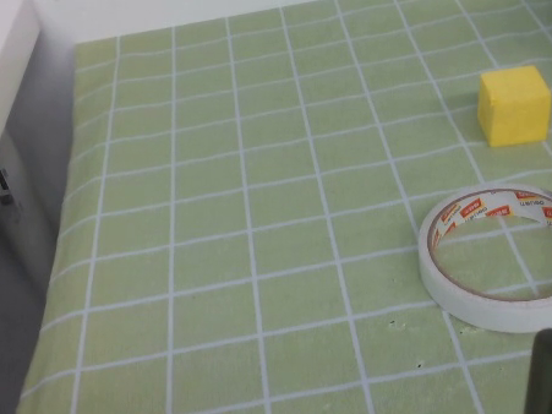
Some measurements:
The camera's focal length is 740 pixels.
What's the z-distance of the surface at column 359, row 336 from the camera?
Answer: about 39.1 centimetres
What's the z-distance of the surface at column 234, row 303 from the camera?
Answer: about 42.3 centimetres
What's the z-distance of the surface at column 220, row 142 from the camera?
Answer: about 54.4 centimetres
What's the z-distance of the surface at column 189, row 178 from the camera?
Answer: about 51.7 centimetres
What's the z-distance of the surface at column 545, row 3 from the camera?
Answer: about 61.9 centimetres
